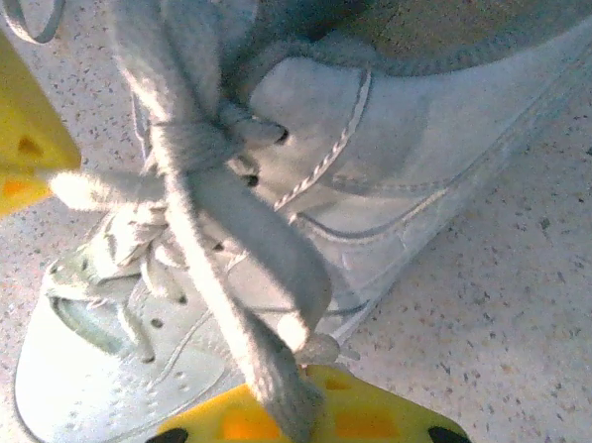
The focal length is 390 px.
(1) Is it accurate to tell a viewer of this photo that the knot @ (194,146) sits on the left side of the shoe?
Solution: yes
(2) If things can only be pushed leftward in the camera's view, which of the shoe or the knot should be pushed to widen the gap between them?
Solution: the knot
